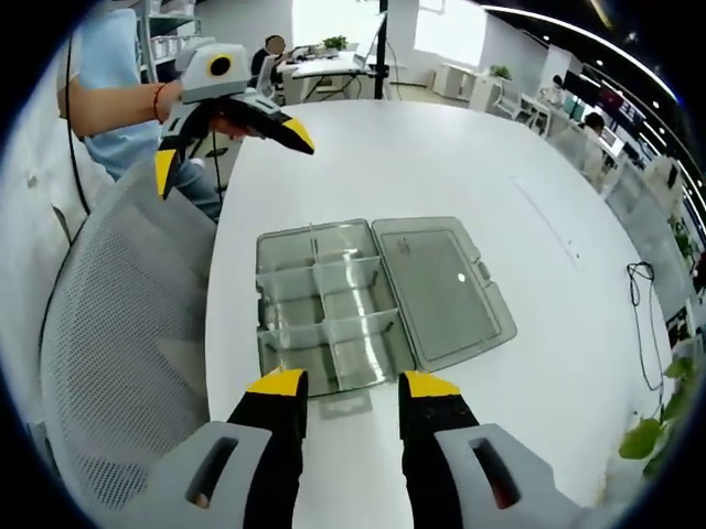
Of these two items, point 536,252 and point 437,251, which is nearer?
point 437,251

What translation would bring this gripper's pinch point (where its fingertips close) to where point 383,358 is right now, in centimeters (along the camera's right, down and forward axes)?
(2.3, 2.1, 7.9)

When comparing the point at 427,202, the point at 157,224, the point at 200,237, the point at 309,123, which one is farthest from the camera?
the point at 309,123

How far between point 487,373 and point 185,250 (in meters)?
0.386

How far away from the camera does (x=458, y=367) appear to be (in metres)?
0.199

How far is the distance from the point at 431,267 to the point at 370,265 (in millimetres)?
69

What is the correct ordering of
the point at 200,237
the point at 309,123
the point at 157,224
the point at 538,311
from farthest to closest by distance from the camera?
the point at 309,123 > the point at 200,237 > the point at 538,311 > the point at 157,224

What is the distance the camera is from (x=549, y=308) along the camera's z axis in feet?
0.763

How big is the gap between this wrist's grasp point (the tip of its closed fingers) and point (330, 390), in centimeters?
7.9

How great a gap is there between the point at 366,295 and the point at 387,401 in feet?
0.357

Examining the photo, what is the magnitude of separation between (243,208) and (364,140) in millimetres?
289

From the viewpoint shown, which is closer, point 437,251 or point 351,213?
point 437,251

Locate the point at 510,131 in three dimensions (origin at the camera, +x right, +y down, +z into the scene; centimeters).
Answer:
(59.1, -52.2, 62.0)

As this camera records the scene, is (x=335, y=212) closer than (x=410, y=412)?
No

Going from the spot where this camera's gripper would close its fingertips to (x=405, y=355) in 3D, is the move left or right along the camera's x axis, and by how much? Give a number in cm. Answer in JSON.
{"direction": "right", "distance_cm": 3.8}

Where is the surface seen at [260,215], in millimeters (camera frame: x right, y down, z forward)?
(-132, -76, 305)

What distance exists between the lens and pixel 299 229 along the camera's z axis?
0.751ft

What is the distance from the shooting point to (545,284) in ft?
0.831

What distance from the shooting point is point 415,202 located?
12.91 inches

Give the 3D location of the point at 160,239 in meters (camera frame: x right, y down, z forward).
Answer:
(-0.239, -0.037, 0.213)

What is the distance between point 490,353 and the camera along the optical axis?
206mm

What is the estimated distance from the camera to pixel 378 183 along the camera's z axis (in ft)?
1.149

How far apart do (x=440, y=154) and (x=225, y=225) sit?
42.6cm

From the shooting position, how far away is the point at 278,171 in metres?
0.368

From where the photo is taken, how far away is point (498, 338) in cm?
18.4

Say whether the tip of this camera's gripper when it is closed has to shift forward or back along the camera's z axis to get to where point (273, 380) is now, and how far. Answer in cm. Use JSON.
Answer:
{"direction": "back", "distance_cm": 3.5}

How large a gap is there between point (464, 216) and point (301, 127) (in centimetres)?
25.6
